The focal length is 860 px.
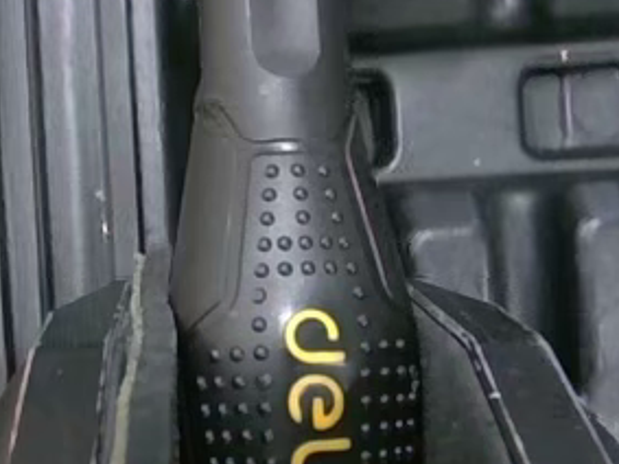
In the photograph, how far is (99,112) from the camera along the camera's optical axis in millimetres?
104

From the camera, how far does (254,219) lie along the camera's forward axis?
0.08 meters

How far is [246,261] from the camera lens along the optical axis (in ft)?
0.26

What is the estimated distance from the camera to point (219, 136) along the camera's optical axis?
84mm

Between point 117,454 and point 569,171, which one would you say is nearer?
point 117,454

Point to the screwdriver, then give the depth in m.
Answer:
[261, 3], 0.085 m

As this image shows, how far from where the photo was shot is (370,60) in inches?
4.67

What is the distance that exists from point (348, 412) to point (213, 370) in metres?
0.01

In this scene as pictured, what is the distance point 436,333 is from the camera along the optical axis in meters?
0.08

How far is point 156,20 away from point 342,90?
3.0 cm

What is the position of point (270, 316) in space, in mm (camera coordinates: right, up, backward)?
(-4, -7, -76)

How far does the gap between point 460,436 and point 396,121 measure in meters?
0.06

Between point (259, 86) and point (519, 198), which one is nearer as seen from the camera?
point (259, 86)

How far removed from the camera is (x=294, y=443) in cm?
7.5

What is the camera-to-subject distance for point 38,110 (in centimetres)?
10.3

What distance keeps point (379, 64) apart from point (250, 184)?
0.05 m

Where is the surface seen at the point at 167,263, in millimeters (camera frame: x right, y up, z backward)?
(-15, -3, -89)

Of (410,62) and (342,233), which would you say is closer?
(342,233)
